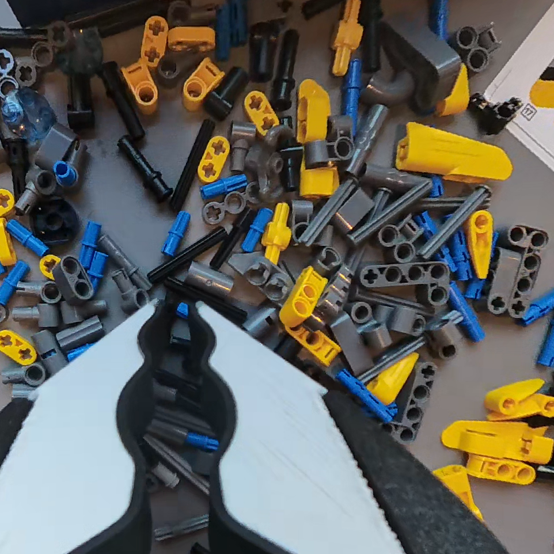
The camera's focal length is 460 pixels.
How distant is the spot at pixel (227,315) from the spot at pixel (289,277) in inches? Round it.
1 inch.

Pick the nearer of the spot at pixel (179,425) and the spot at pixel (438,387).
The spot at pixel (179,425).

depth of the spot at pixel (219,65)
Report lengths in inches. Round it.
7 inches.

Is the spot at pixel (227,315) more than 3 inches from where the picture was taken? True or false?
True.

How far is the spot at pixel (170,43) from where the picture was taken in inches? Round it.
6 inches.

